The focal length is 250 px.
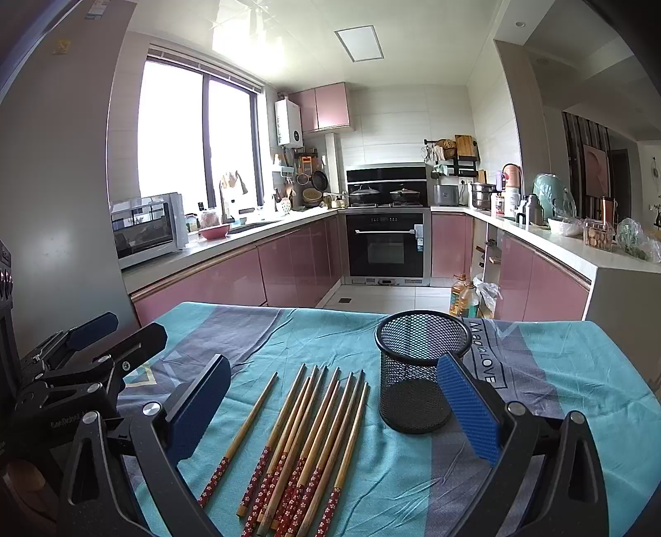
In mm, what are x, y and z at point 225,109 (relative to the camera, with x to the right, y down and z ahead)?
(-936, -1553, 1685)

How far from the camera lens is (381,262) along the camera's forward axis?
8.101 feet

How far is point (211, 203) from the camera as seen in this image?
5.639 feet

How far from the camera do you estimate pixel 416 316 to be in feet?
0.833

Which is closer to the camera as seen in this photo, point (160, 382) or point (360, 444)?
point (360, 444)

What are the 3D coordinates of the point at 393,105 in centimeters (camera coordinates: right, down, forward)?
(69.3, -204.3, 229.1)

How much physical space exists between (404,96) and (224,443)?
3.195m

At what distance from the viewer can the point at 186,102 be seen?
4.128 feet

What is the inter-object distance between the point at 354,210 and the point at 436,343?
7.412ft

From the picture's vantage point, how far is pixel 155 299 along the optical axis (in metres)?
0.664

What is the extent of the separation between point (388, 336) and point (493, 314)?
1436 millimetres

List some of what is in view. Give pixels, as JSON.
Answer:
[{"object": "black mesh cup", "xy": [419, 372]}]

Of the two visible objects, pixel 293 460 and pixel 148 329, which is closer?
pixel 148 329

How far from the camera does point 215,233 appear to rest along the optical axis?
1168 millimetres

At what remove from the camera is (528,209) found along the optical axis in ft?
3.194

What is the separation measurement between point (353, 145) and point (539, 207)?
222.6 centimetres

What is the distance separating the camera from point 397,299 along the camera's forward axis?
220.6 cm

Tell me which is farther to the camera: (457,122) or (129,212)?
(457,122)
